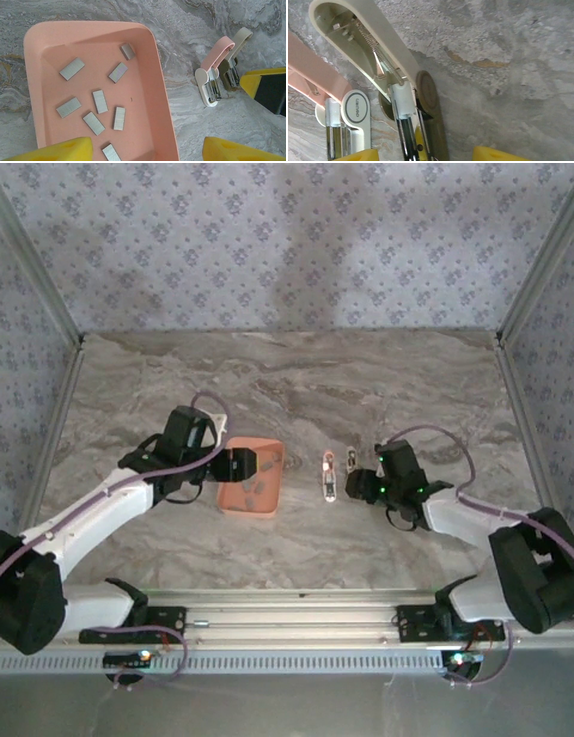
**sideways and vertical correction to aim the gripper at the pink stapler near (x=356, y=114)? Give it in mm. Format: JSON Positive means right and down.**
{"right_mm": -46, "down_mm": -1}

**In this wrist-cam shot, is the tan stapler near (x=403, y=109) on the left or the right side of the fingers? Format: JSON**
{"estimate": "left"}

**gripper pushed 40 mm where it points... still short of the tan stapler near (x=403, y=109)? Format: JSON**
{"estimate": false}

**How far away along the pointing direction is the pink stapler near (x=356, y=114) from the gripper fingertips? Give it in mm. Format: JSON**
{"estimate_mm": 36}

